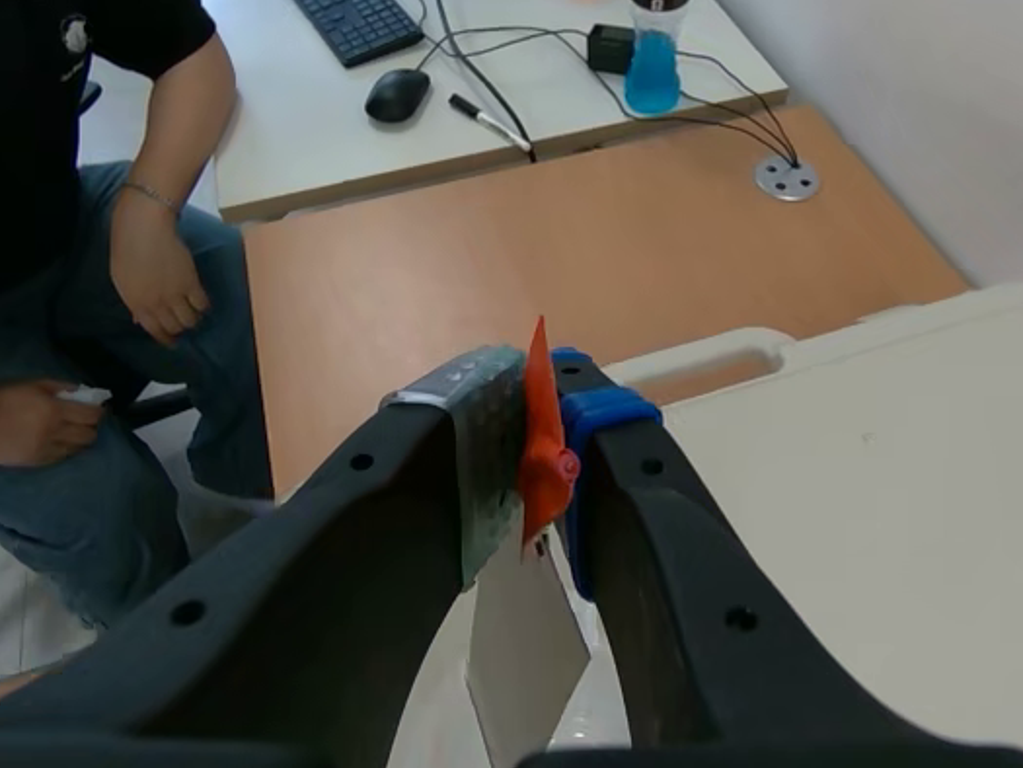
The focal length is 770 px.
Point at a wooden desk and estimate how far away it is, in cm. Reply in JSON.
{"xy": [612, 256], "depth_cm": 80.0}
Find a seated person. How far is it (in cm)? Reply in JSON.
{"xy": [24, 110], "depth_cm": 74.2}
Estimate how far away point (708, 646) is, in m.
0.063
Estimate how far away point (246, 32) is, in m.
1.013
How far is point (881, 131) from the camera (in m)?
0.847
